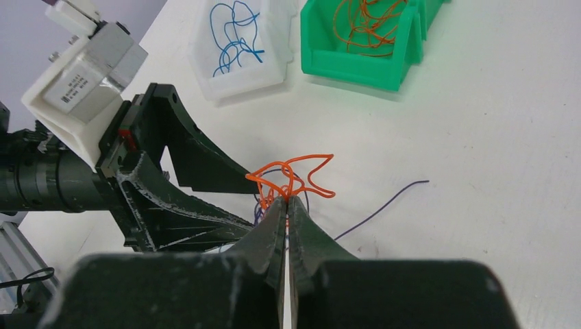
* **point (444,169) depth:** 10.7 inches.
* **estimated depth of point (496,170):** 10.0 inches.
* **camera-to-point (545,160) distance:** 9.5 inches.
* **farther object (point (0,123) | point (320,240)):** Point (0,123).
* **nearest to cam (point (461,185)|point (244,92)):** Point (461,185).
